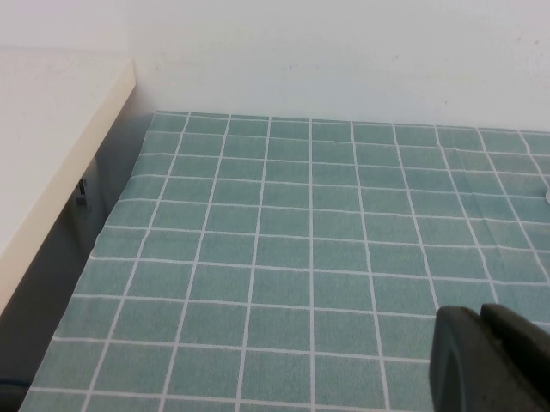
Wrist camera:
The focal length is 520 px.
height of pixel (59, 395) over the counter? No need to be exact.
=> 0 mm.
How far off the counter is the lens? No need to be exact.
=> 306 mm.
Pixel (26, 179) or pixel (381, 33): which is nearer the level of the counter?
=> Pixel (26, 179).
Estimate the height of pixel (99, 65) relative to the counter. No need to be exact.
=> 61 mm.
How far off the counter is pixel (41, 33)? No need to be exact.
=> 82 mm.
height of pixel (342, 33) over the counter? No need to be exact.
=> 102 mm.
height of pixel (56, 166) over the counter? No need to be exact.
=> 60 mm.
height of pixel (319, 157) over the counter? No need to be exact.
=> 0 mm.
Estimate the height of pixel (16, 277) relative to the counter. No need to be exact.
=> 36 mm.
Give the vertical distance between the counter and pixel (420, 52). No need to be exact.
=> 85 mm.
